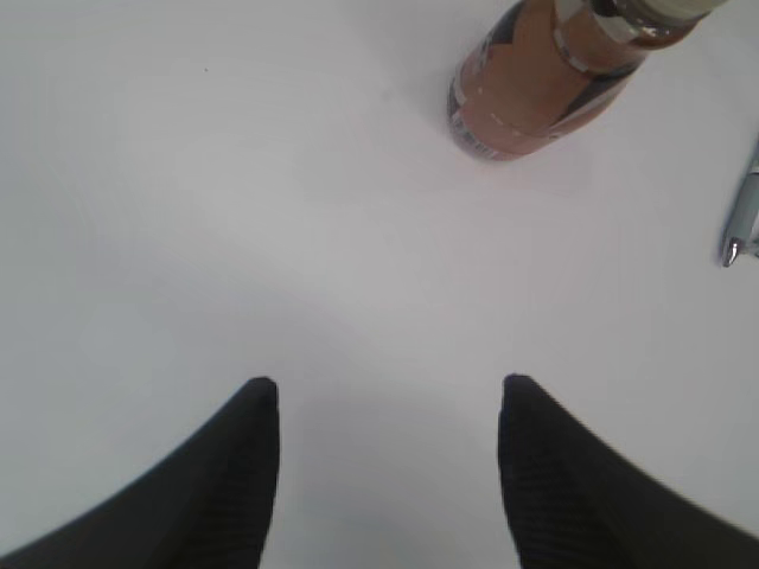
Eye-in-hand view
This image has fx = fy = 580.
The approach depth from the fingertips to the coffee bottle at (546, 84) is about 12.3 cm.
Centering the tool tip on the coffee bottle at (546, 84) calls for a sideways translation of 5.8 cm to the right.
